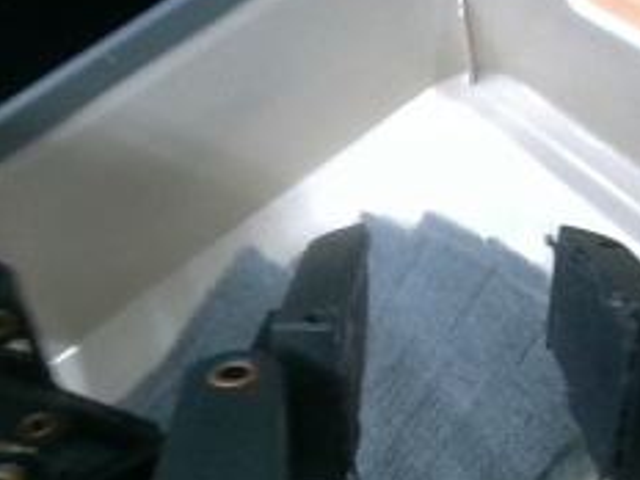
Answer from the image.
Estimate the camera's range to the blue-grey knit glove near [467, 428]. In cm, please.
16.0 cm.

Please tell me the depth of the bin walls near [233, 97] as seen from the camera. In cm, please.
20.9 cm.

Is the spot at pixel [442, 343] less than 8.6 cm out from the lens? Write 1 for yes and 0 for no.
0

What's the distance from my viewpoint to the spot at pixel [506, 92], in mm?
237 mm.

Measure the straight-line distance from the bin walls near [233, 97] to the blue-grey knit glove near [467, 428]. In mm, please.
131 mm.

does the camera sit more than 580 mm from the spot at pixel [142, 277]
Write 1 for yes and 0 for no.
0

